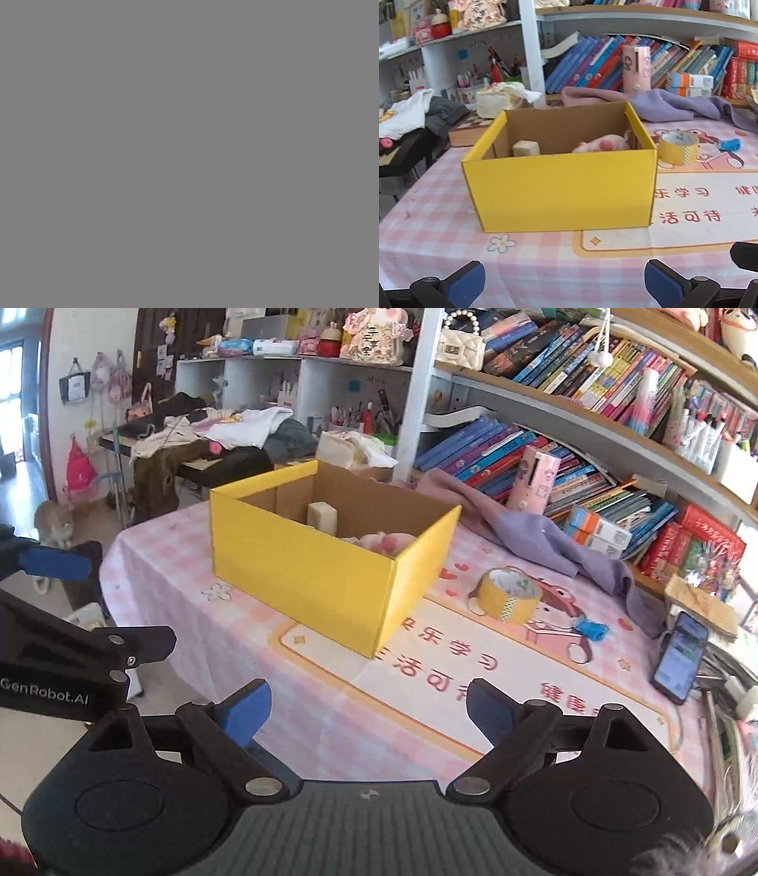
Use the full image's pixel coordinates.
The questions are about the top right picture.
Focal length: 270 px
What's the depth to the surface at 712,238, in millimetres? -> 324mm
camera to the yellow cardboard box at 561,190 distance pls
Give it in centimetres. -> 33.5cm
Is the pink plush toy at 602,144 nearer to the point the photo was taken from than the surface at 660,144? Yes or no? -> yes
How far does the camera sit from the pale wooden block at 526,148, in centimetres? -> 49.9cm
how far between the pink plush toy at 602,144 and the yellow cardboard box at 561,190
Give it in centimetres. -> 12.8cm
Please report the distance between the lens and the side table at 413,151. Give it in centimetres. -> 69.4cm
